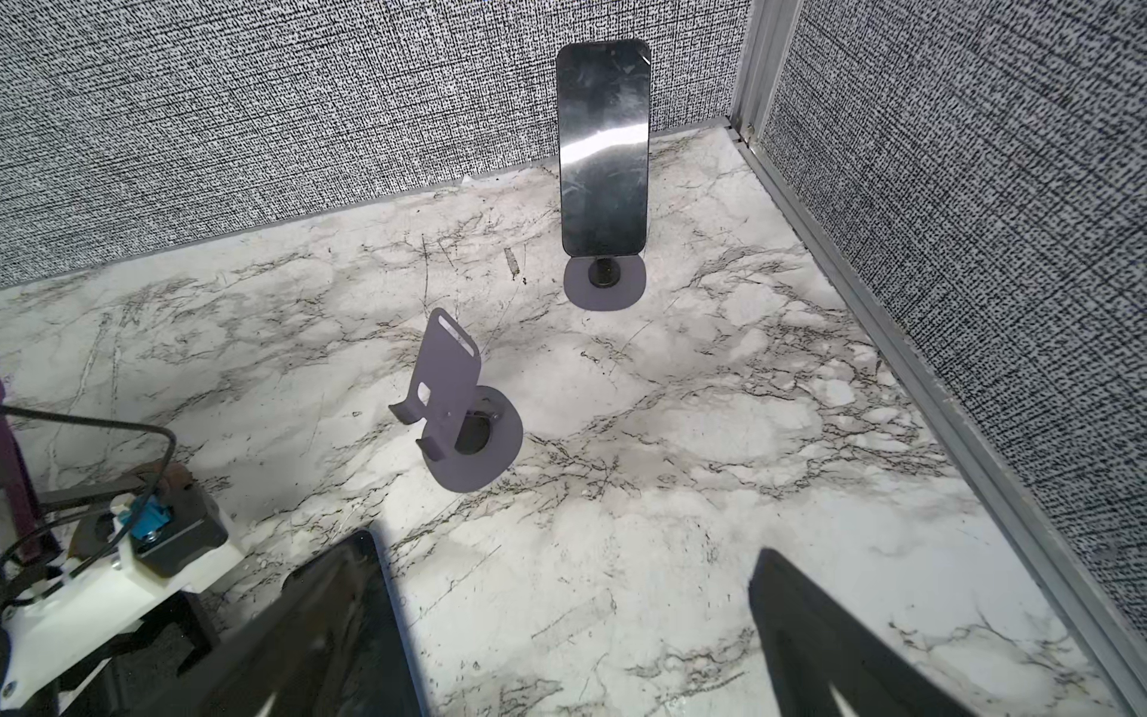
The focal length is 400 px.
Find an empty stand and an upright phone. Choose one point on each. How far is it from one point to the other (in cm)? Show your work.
Empty stand: pixel (462, 416), depth ~ 26.7 cm
Upright phone: pixel (603, 149), depth ~ 32.2 cm
Difference in the image plane ~ 21.6 cm
Depth difference = 32.2 - 26.7 = 5.5 cm
Distance = sqrt(difference in the image plane**2 + depth difference**2) = sqrt(21.6**2 + 5.5**2) = 22.3 cm
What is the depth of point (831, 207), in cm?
45.2
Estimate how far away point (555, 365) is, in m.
0.371
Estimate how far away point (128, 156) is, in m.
0.449
